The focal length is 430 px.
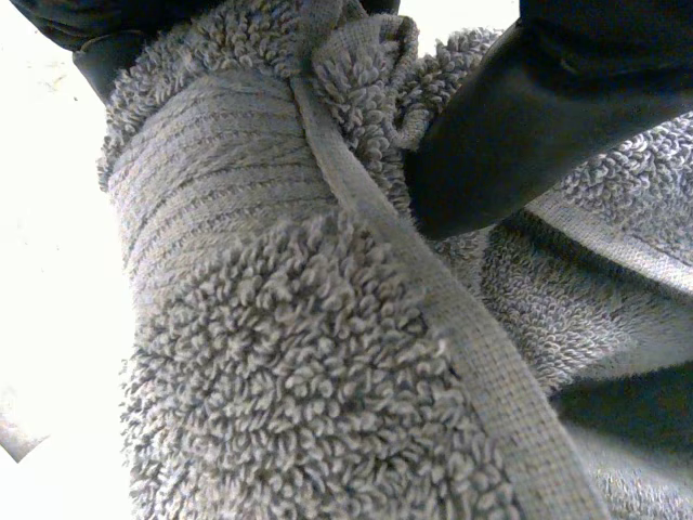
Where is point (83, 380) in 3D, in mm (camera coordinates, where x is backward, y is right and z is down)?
(-599, -375, 167)

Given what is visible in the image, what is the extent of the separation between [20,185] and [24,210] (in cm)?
3.2

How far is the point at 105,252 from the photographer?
584mm

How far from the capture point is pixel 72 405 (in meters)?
0.60

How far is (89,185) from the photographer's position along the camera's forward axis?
0.56 meters

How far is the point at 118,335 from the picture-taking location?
60.5 cm

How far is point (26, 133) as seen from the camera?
533mm

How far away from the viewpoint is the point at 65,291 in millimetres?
575

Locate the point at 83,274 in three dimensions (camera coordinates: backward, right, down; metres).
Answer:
(-0.579, -0.362, 0.015)

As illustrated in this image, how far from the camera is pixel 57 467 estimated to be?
1.665 ft

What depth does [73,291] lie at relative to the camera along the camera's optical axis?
578mm

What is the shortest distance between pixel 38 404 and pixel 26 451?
0.210 ft

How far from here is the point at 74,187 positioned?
0.56 m

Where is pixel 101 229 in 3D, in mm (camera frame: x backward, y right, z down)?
(-577, -337, -47)
